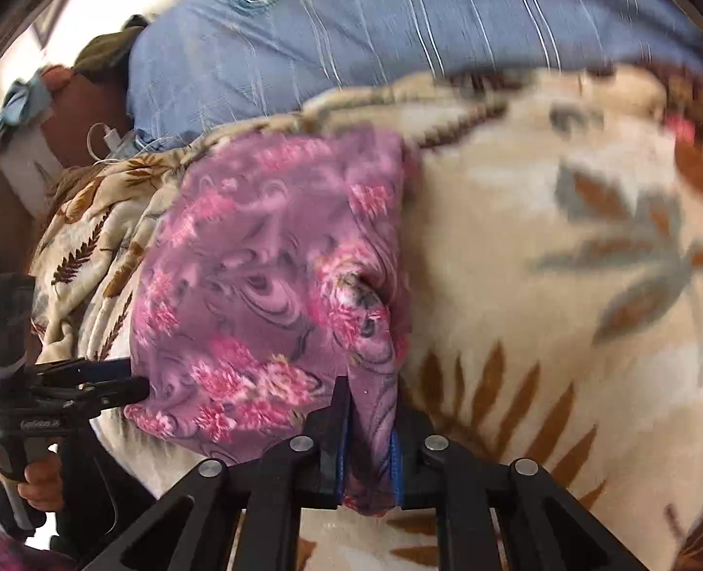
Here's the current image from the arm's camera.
Estimate the distance between the camera and pixel 176,301.
Answer: 15.0 cm
I need to know if pixel 227,334 is closer than 30 cm to the camera.
Answer: yes
How far does pixel 320,493 lie from the point of view of this shot?
Answer: 6.2 cm
Depth reading at pixel 557,108?
Answer: 20.9 cm
